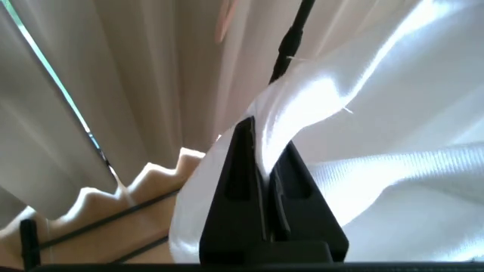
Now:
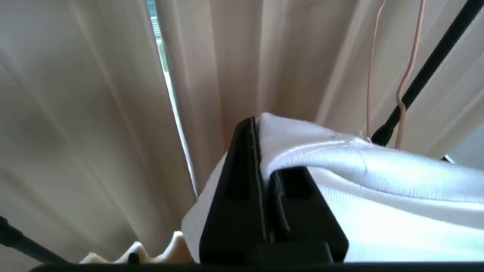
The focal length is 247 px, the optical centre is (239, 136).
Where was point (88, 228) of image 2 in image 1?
out of view
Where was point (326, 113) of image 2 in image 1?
[237, 28]
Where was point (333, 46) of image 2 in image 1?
out of view
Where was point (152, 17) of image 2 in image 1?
out of view
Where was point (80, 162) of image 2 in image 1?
out of view
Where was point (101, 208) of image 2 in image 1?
out of view
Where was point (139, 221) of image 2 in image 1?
[16, 176]
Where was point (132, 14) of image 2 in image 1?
out of view
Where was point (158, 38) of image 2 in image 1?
out of view
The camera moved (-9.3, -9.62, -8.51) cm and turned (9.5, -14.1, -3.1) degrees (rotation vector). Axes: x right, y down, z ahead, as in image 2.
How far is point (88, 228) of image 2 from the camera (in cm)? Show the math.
In image 1: out of view, so can't triangulate
Depth by eye ~ 79.3 cm
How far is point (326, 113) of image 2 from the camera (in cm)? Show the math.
In image 1: (237, 28)
Lens distortion: small
Without the rotation = (237, 28) rotated by (-9.5, 14.1, 3.1) degrees = (302, 73)
Shift in y = 73 - 113 = -40 px
Pixels from centre = 73 - 136 = -63 px
Depth = (focal length * move down - pixels from centre * move ahead) / shift = (247 * (-9.62) - (-63) * (-8.51)) / (-40) = (-2376.14 - 536.13) / (-40) = -2912.27 / (-40) = 72.8 cm
